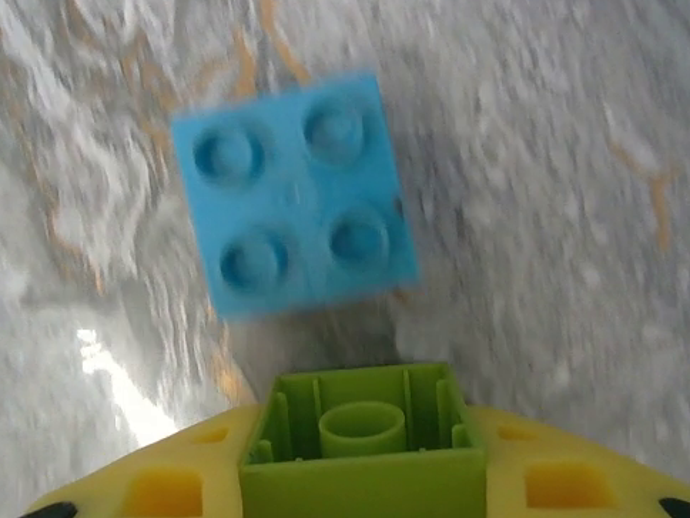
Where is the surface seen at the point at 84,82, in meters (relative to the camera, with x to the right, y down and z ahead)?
(-0.048, -0.033, 0.102)

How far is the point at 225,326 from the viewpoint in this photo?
105 millimetres

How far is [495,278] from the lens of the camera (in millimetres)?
100

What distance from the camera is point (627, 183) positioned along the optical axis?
97 mm

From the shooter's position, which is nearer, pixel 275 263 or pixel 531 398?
pixel 275 263

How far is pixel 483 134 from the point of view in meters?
0.098

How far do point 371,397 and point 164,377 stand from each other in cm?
4.0

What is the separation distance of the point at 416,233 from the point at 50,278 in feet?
0.228

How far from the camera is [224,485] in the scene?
7.1cm

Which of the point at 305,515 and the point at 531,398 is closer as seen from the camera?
the point at 305,515

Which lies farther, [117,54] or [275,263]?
[117,54]

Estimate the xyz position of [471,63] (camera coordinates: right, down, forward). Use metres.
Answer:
(0.022, -0.035, 0.096)

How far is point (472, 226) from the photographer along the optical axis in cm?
10.0

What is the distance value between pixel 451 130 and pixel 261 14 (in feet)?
0.131

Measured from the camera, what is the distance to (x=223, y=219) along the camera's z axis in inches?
3.29

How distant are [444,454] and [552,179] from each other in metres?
0.053

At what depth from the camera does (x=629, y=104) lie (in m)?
0.095

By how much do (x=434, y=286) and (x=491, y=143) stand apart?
0.090 ft

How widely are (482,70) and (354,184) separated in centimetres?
3.5

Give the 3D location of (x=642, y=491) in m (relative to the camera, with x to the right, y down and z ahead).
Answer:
(0.034, 0.027, 0.064)

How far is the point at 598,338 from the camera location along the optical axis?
10.0 cm
